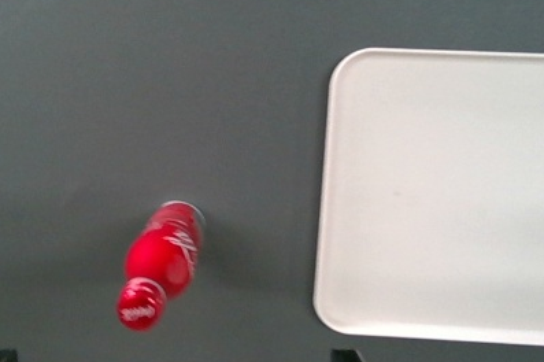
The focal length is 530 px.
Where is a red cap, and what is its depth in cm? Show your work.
Location: (139, 306)
Endpoints: (133, 329), (149, 280)
Apparent size = sqrt((149 - 133)**2 + (329 - 280)**2) = 52 px
True size ~ 3.0 cm
Distance from the camera = focal length * true size / apparent size = 530 * 3.0 / 52 = 30.6 cm
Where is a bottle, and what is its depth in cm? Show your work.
Location: (163, 252)
Endpoints: (130, 246), (187, 285)
Apparent size = sqrt((187 - 130)**2 + (285 - 246)**2) = 69 px
True size ~ 4.9 cm
Distance from the camera = focal length * true size / apparent size = 530 * 4.9 / 69 = 37.6 cm
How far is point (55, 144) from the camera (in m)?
0.50
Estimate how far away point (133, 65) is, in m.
0.48
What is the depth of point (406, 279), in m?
0.50
